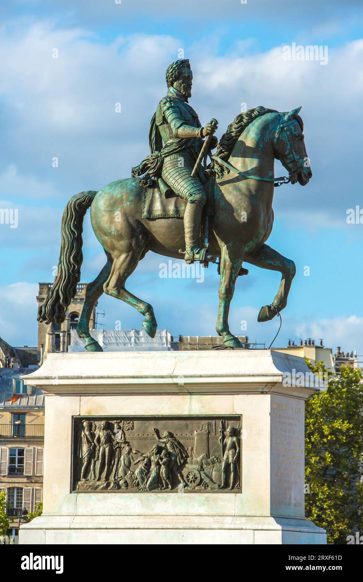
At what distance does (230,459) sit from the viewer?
53.8 feet

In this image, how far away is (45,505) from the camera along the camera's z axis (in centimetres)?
1706

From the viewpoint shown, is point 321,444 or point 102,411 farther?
point 321,444

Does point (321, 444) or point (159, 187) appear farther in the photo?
point (321, 444)

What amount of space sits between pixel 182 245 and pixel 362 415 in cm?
3409

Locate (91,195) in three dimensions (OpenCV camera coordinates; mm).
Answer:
(-1333, -1420, 18422)

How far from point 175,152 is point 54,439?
4.40 m

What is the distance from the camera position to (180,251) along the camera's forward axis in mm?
17734

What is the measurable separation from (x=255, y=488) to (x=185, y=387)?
1.63 m

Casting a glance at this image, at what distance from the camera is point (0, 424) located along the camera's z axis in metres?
75.2

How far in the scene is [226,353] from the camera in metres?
16.7

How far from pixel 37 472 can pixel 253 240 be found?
5679cm

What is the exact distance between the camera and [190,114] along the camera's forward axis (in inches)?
712

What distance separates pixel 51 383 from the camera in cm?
1708

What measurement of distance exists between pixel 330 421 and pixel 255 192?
3323cm

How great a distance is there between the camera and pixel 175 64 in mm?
18219

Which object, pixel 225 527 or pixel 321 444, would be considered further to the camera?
pixel 321 444

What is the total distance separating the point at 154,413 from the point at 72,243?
3047 mm

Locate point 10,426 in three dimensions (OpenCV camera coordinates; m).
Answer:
(-10.29, 8.12, 74.62)

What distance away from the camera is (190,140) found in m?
17.8

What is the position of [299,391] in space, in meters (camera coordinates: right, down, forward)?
(1.64, 1.39, 17.20)
